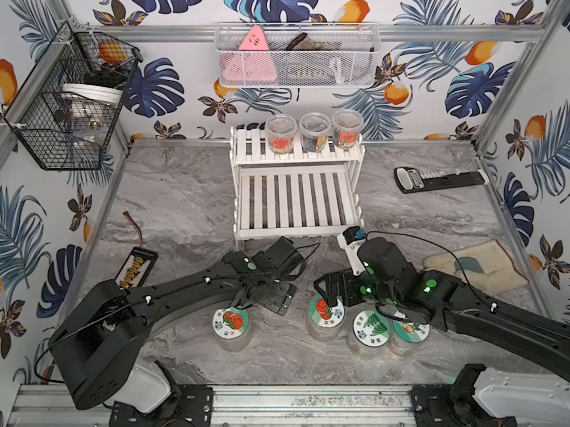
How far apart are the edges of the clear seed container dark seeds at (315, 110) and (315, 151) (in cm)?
9.1
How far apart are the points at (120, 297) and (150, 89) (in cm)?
80.2
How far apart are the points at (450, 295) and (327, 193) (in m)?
0.432
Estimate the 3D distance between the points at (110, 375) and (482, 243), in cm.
93.4
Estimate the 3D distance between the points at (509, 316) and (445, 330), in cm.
9.9
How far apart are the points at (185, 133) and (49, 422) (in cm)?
84.8
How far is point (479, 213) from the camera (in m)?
1.072
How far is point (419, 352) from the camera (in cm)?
83.3
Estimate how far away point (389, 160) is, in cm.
120.2
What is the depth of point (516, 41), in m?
0.998
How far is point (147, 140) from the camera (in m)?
1.279
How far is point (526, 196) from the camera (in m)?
1.051
